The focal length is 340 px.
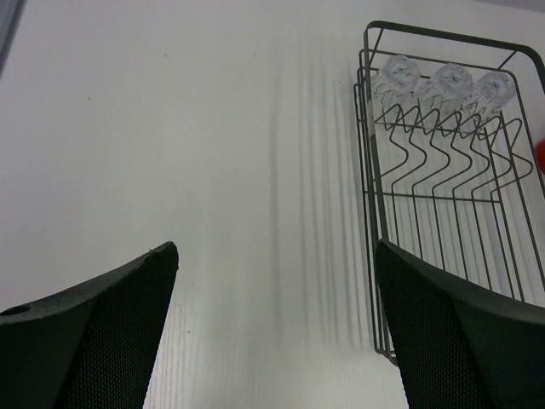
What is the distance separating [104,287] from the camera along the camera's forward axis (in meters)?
0.093

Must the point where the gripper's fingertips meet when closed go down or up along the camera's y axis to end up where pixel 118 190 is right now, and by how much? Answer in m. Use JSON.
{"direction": "up", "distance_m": 0.037}

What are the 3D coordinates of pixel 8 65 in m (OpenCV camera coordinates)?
(-0.346, -0.181, 0.425)

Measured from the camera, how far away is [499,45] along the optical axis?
0.437 m

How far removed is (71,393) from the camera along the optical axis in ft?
0.246

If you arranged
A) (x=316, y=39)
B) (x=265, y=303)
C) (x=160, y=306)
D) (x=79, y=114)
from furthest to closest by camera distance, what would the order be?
(x=316, y=39) → (x=79, y=114) → (x=265, y=303) → (x=160, y=306)

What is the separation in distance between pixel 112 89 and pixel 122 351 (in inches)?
16.94

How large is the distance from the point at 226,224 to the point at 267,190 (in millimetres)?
69

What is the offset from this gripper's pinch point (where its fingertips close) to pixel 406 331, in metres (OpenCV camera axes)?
(0.045, 0.023, -0.038)

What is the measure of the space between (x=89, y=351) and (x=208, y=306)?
0.993 feet

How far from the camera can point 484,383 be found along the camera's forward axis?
2.75 inches

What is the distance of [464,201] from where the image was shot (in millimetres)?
477

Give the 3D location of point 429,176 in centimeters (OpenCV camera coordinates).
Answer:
(21.8, -4.2, 47.5)

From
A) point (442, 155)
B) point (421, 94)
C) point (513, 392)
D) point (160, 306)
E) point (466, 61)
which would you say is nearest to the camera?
point (513, 392)

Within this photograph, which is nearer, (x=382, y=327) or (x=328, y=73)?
(x=382, y=327)

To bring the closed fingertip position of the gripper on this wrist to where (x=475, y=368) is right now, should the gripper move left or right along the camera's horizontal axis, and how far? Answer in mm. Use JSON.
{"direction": "right", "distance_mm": 45}

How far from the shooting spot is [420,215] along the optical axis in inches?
17.94

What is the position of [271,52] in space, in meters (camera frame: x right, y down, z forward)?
(-0.009, -0.233, 0.504)

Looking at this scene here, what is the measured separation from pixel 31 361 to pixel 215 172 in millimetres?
371

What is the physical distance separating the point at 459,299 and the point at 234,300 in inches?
12.72

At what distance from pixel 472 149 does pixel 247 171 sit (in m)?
0.344

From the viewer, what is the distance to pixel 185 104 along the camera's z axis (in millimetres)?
449

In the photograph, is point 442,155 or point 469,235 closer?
point 469,235

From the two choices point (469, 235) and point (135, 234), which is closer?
point (135, 234)

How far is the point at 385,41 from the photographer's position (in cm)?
55.4

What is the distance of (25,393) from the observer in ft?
0.211

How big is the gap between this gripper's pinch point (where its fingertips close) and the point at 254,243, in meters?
0.257
